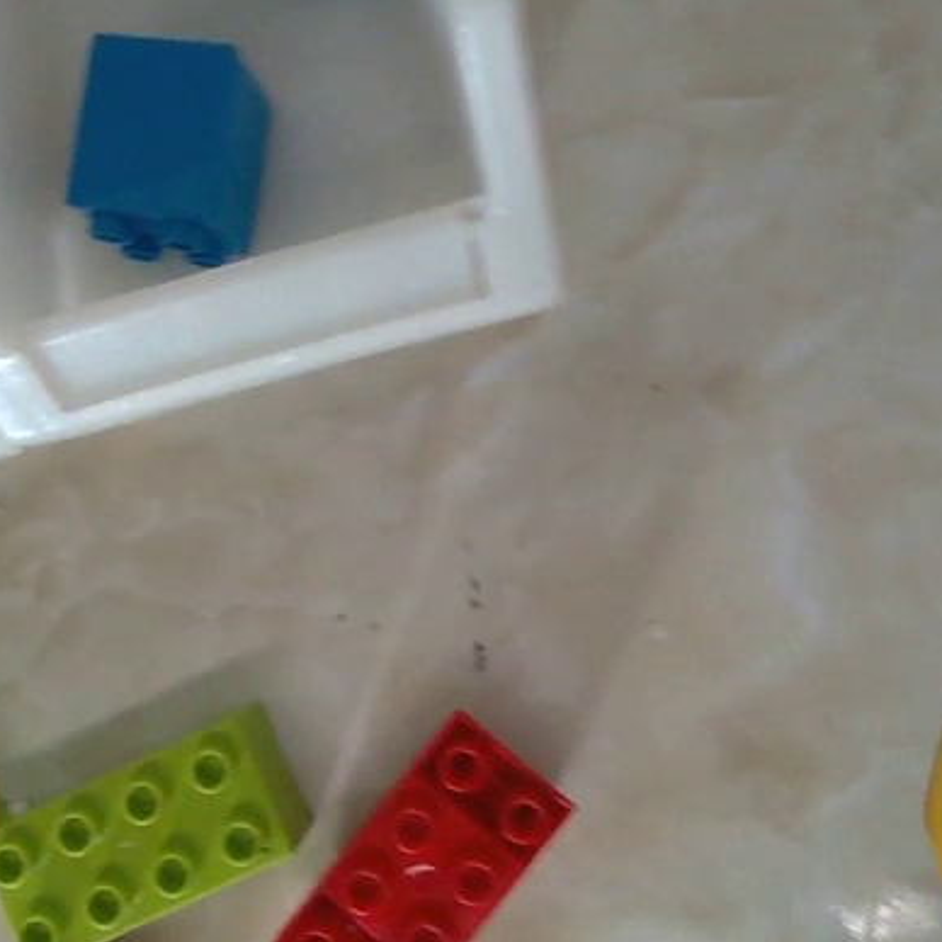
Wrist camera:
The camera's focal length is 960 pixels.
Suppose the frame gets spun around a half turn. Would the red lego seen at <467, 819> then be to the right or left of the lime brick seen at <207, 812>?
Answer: Left.
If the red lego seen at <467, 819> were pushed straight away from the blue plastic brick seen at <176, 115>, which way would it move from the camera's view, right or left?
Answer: Right.
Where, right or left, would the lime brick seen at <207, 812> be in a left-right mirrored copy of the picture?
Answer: Right.
